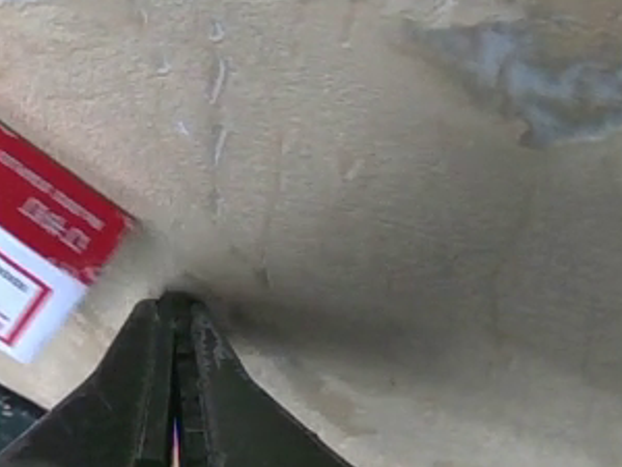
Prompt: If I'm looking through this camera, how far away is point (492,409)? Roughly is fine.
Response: It's roughly 0.14 m from the lens.

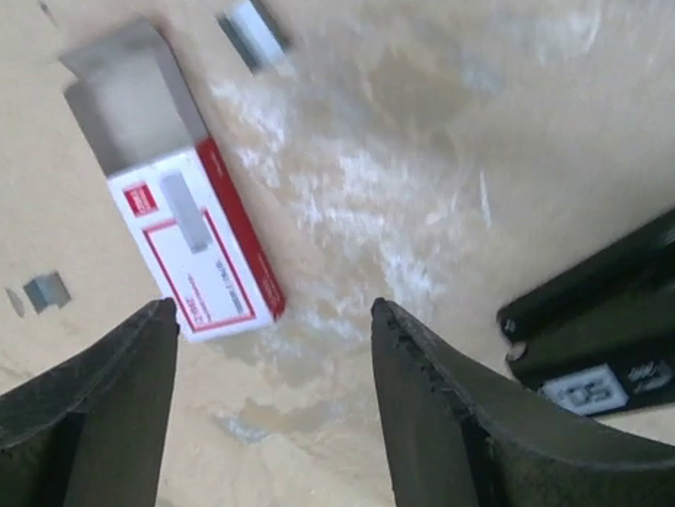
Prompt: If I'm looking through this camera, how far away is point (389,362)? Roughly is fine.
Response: It's roughly 0.13 m from the lens.

